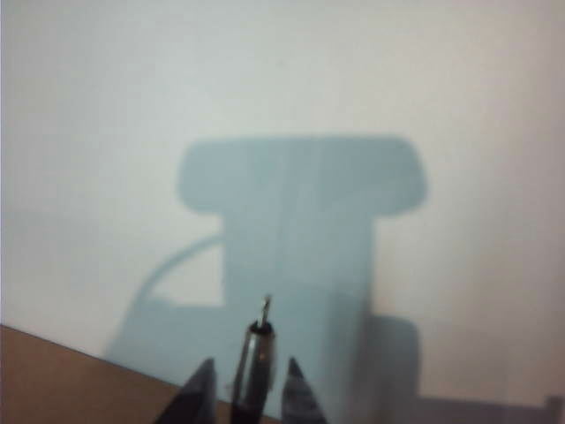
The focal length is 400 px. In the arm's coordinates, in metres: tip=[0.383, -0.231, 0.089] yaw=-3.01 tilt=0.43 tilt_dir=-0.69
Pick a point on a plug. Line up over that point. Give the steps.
Plug: pixel (255, 352)
Going straight down, the gripper lands at: (250, 373)
Error right in the picture ≈ 0.002 m
Error up in the picture ≈ 0.007 m
Picture right, in the arm's axes = (cos(yaw), sin(yaw)) = (cos(-3.01), sin(-3.01)) = (-0.991, -0.131)
Picture up, in the arm's axes = (-sin(yaw), cos(yaw)) = (0.131, -0.991)
Move = error right × picture right + error up × picture up = 0.002 × (-0.991, -0.131) + 0.007 × (0.131, -0.991) = (-0.001, -0.007) m
Goal = tip + move = (0.383, -0.231) + (-0.001, -0.007) = (0.382, -0.238) m
Distance to move = √((-0.001)² + (-0.007)²) = 0.007 m
Lined up to begin with (within 0.02 m)? 0.007 < 0.02, so yes
